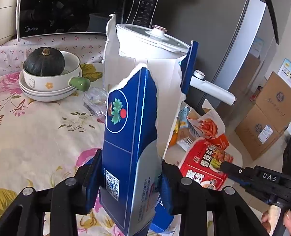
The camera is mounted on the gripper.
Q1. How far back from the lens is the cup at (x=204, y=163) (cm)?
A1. 21.3cm

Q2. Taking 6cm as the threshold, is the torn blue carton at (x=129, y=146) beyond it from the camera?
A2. Yes

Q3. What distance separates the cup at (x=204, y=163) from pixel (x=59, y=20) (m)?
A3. 0.496m

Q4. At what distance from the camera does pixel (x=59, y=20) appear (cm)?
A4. 30.7cm

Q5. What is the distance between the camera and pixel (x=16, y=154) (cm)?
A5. 18.6cm

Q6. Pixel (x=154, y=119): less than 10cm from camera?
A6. Yes

